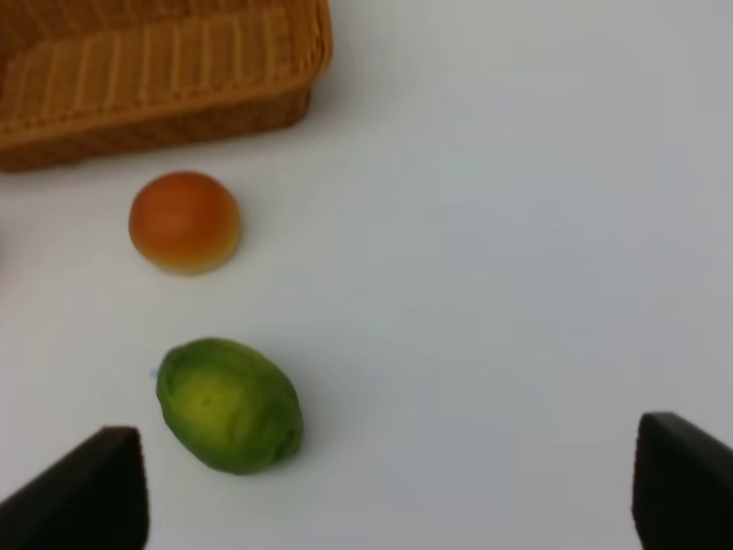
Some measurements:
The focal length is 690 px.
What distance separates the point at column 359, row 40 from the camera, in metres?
0.546 metres.
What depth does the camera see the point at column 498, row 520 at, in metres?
0.335 metres.
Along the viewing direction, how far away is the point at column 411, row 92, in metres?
0.507 metres.
